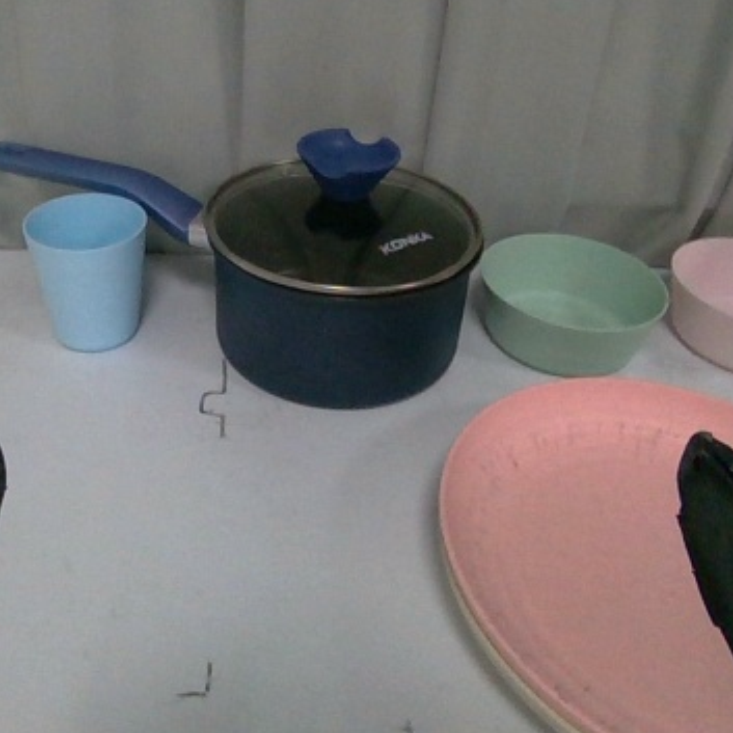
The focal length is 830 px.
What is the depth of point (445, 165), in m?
0.581
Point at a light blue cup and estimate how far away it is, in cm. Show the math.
Position in the image: (90, 297)
Edge pixels: (85, 194), (85, 349)
Span in pixels = 349 − 194 = 155 px
Real span ≈ 10.3 cm
Depth = focal length × real span ÷ span in pixels = 830 × 10.3 ÷ 155 = 55.2 cm
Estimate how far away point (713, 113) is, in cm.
55.4
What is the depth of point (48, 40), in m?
0.533
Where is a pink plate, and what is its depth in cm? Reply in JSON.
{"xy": [569, 567], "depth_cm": 39.1}
